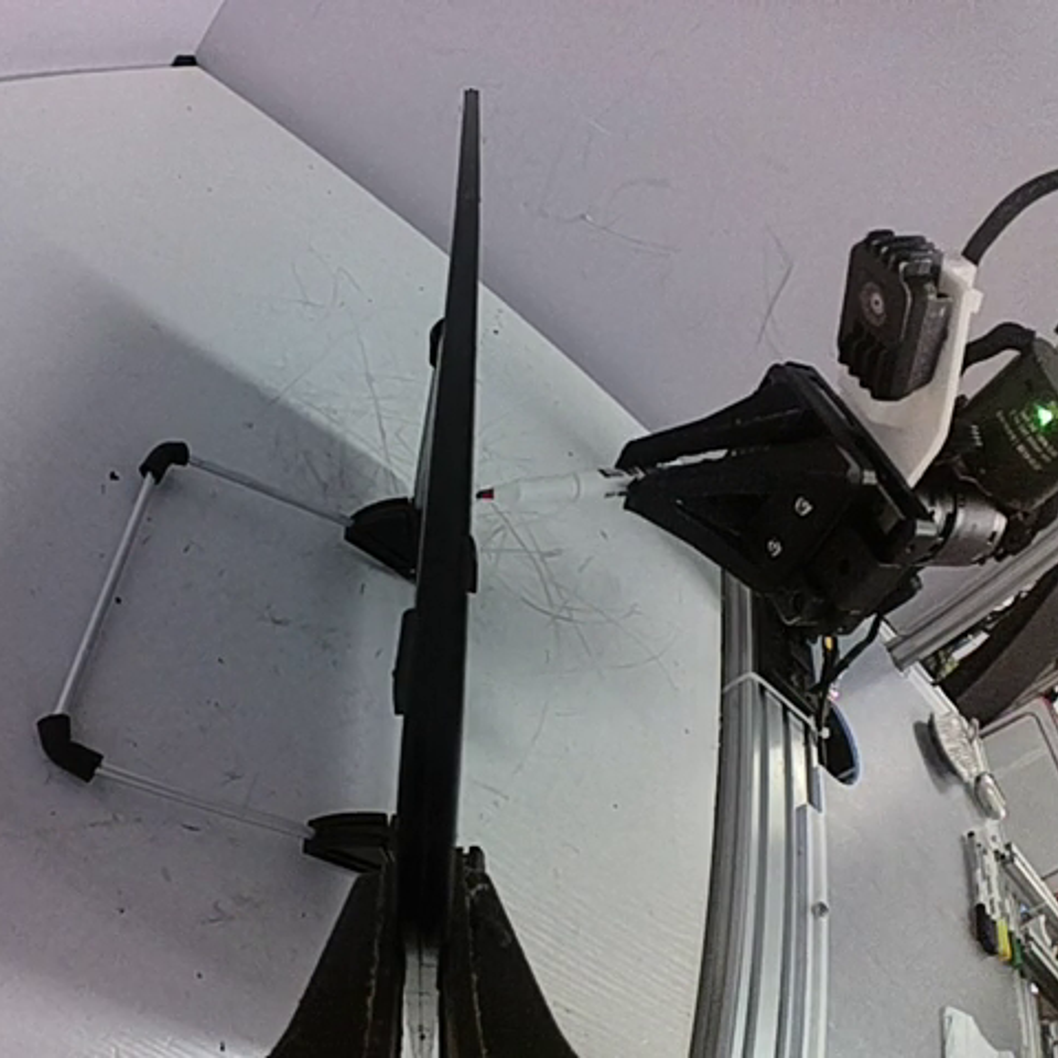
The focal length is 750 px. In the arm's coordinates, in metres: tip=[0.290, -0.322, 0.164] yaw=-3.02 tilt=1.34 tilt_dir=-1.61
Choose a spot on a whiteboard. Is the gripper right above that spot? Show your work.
Whiteboard: at (444, 552)
Going straight down, the gripper lands at: (138, 1013)
Gap right in the picture: about -0.021 m (as if seen from straight overhead; perspective puts the point's pixel right of the landing spot)
Gap up in the picture: about 0.027 m
Picture right, in the arm's axes = (cos(yaw), sin(yaw)) = (cos(-3.02), sin(-3.02)) = (-0.993, -0.121)
Picture up, in the arm's axes = (-sin(yaw), cos(yaw)) = (0.121, -0.993)
Move = gap right * picture right + gap up * picture up = -0.021 * (-0.993, -0.121) + 0.027 * (0.121, -0.993) = (0.024, -0.024) m
Goal = tip + move = (0.290, -0.322) + (0.024, -0.024) = (0.314, -0.346) m
Length of the move = sqrt(0.024^2 + (-0.024)^2) = 0.034 m
Lined up (within 0.02 m)? 0.034 >= 0.02, so no
